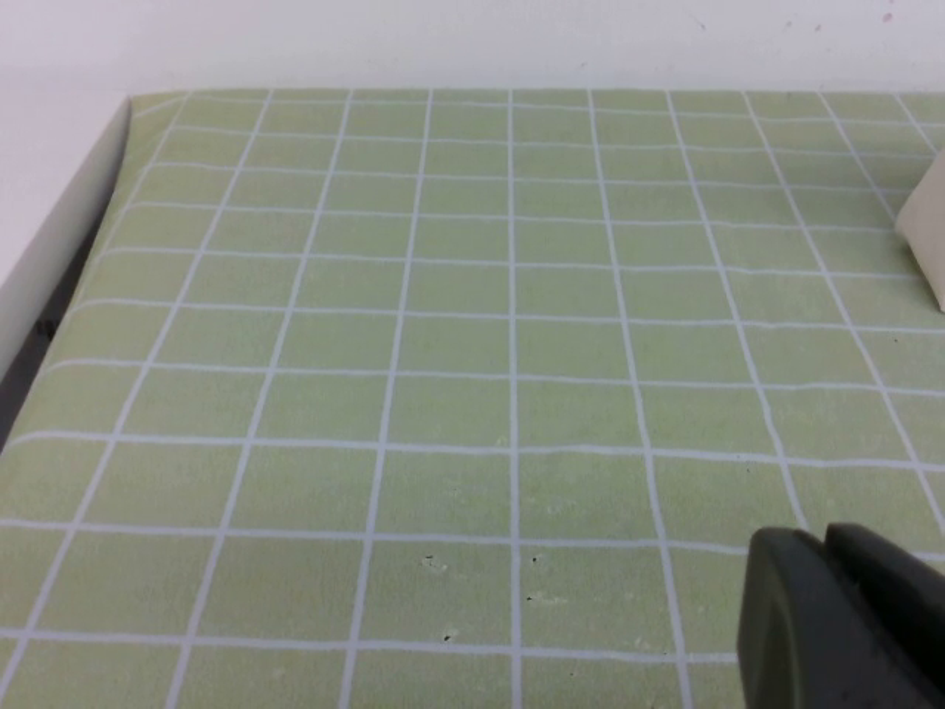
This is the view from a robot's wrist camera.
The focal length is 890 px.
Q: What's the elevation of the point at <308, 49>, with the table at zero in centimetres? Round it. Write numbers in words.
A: two centimetres
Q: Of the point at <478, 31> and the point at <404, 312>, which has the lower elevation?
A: the point at <404, 312>
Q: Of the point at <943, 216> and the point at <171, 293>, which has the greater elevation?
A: the point at <943, 216>
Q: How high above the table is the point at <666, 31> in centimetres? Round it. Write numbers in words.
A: four centimetres
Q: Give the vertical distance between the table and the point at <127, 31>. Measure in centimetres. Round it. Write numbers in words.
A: three centimetres
